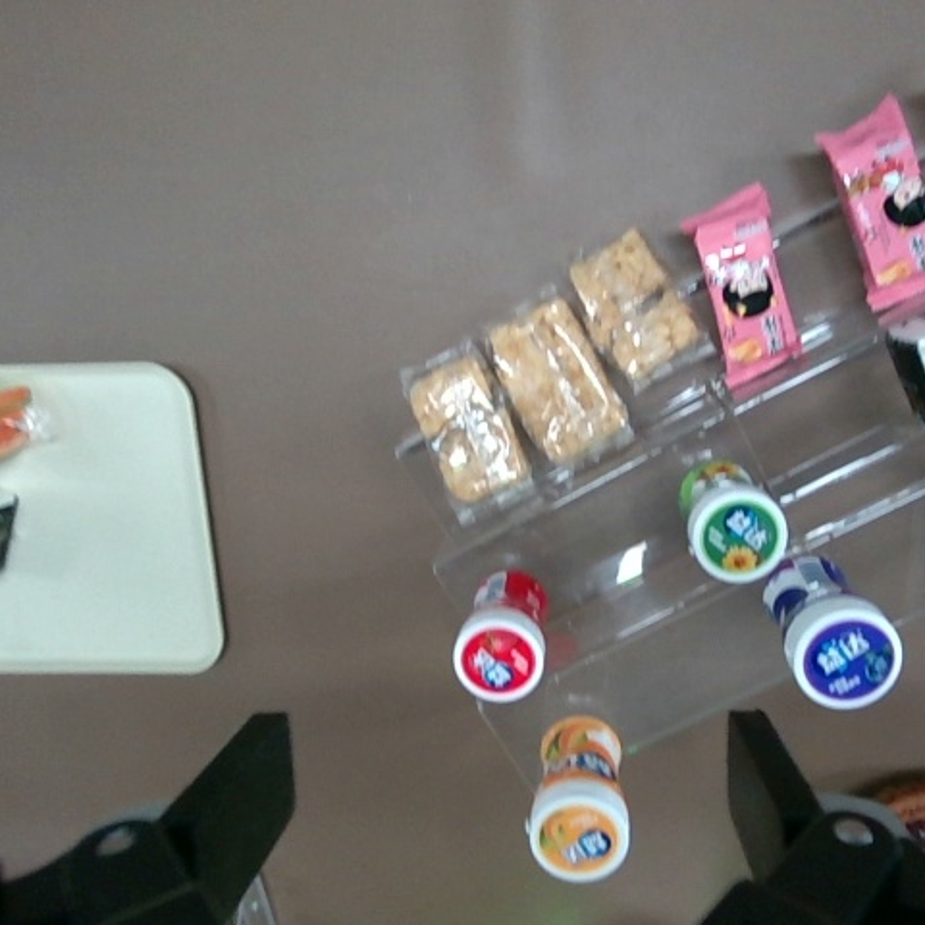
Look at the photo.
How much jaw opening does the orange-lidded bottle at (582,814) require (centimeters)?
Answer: 4.8 centimetres
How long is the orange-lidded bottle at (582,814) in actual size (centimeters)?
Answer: 9.6 centimetres
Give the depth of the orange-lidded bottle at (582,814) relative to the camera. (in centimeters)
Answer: 39.5 centimetres
